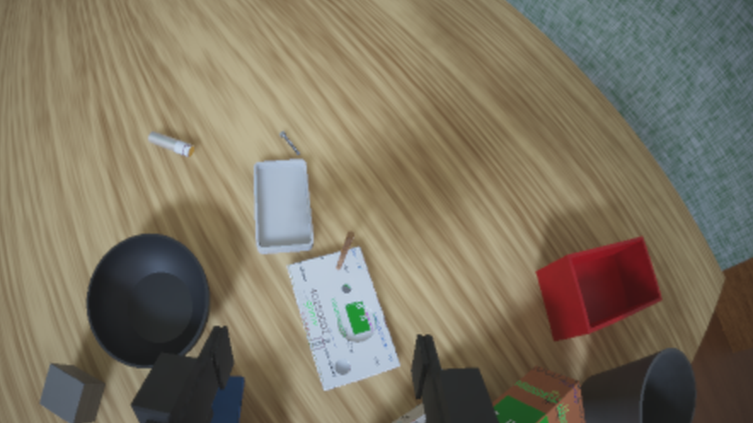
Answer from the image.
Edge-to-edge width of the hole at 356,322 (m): 0.027
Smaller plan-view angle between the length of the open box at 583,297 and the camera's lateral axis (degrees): 12
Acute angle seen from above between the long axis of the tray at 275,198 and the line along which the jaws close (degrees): 81
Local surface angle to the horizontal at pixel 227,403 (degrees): 47
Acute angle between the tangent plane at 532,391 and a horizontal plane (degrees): 67
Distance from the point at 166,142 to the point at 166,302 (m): 0.135
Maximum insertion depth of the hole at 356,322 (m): 0.003
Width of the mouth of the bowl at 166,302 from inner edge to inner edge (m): 0.086
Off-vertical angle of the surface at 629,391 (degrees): 8
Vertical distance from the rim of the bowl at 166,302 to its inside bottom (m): 0.029
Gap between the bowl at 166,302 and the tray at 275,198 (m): 0.044
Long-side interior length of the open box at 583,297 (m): 0.103
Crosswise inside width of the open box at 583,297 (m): 0.056
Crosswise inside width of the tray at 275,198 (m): 0.038
